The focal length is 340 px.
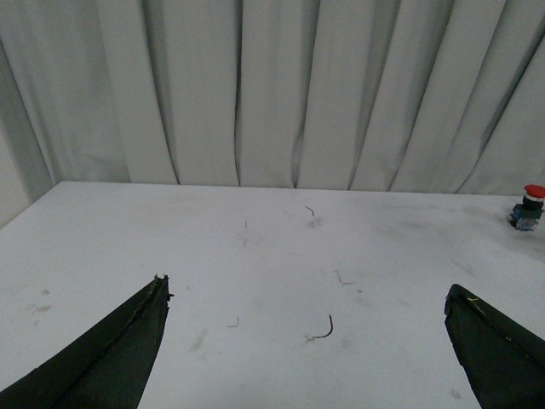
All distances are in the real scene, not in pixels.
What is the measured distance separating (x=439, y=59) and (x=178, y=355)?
566mm

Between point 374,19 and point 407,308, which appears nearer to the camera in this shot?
point 407,308

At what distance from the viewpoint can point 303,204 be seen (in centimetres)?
65.3

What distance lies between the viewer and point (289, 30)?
1.699ft

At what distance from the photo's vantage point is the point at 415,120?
600 millimetres

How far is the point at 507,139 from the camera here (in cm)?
62.0

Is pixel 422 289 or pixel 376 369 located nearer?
pixel 376 369

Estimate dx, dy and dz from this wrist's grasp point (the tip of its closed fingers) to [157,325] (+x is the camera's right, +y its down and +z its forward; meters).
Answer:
(-0.040, 0.010, -0.009)

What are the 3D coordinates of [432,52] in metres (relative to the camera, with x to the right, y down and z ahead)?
(0.259, -0.255, 0.548)

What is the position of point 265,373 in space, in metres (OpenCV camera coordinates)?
(-0.008, 0.170, 0.350)

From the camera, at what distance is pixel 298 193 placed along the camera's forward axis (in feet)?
2.251

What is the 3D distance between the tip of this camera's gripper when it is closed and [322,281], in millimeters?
385

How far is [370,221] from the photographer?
0.607 m

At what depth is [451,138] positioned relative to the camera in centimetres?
61.1

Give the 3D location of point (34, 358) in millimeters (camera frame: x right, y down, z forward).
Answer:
(-251, 157, 353)

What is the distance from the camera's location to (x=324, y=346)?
381 millimetres

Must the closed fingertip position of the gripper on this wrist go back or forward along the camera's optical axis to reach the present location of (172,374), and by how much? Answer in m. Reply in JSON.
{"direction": "forward", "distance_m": 0.242}

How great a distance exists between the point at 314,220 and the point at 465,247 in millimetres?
251

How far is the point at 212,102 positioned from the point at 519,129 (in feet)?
1.815

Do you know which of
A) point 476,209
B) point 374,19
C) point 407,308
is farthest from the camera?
point 476,209

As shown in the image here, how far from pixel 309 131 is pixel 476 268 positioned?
0.349m

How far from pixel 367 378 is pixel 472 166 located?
50.0cm

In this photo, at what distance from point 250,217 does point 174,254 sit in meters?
0.153

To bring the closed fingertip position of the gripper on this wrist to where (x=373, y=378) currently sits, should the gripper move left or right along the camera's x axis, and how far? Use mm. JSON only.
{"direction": "right", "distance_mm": 95}

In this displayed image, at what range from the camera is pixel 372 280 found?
47.8 cm

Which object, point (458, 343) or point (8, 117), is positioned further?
point (8, 117)

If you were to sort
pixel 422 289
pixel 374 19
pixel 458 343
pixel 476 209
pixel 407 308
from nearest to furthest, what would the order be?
pixel 458 343 < pixel 407 308 < pixel 422 289 < pixel 374 19 < pixel 476 209
